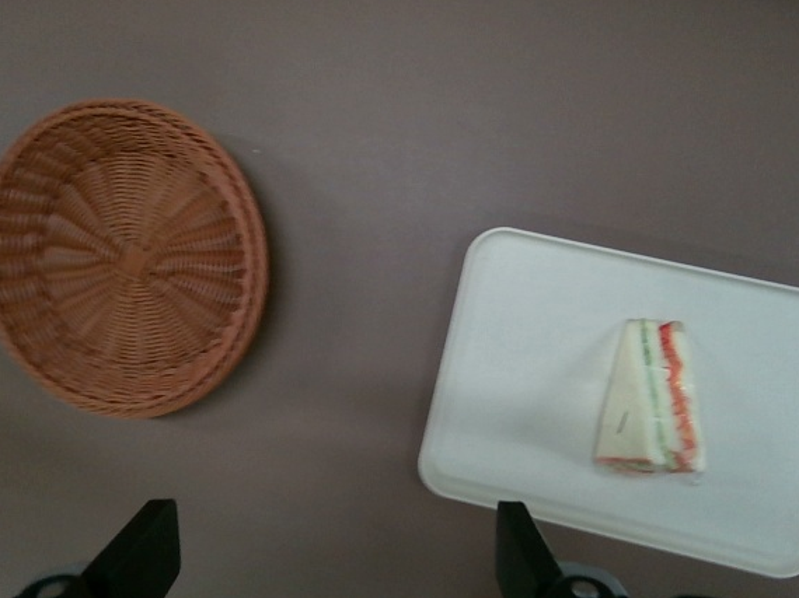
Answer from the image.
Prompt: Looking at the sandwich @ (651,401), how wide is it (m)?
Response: 0.075 meters

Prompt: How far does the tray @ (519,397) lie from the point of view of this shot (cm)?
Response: 51.7 centimeters

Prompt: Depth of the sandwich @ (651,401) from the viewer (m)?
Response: 0.462 meters

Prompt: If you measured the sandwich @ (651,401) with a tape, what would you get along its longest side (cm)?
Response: 13.8 centimeters

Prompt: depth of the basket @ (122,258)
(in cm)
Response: 54.3 centimeters

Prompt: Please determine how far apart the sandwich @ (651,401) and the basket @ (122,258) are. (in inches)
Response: 20.2 inches

